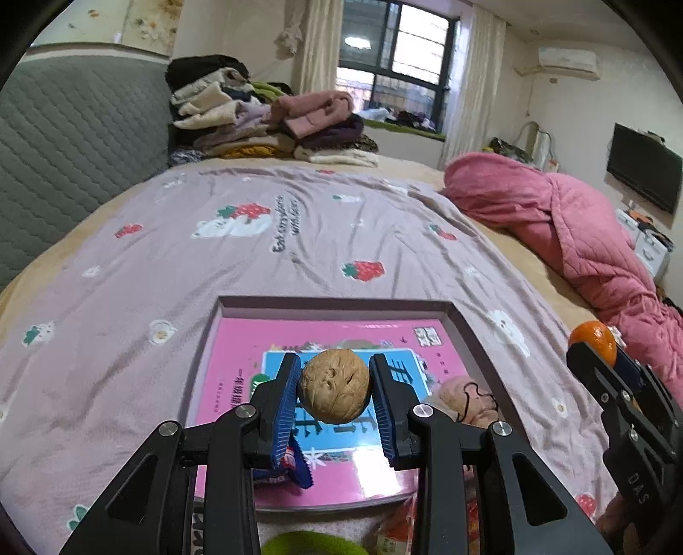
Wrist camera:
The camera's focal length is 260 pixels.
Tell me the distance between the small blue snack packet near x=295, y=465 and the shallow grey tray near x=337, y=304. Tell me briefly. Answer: Close to 195mm.
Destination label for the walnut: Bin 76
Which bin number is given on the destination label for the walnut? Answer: Bin 76
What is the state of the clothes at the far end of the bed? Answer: The clothes are stacked in a pile.
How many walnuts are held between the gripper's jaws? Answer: One walnut
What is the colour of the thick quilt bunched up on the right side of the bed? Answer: Pink
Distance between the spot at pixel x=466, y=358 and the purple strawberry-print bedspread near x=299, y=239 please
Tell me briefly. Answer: I get 334mm.
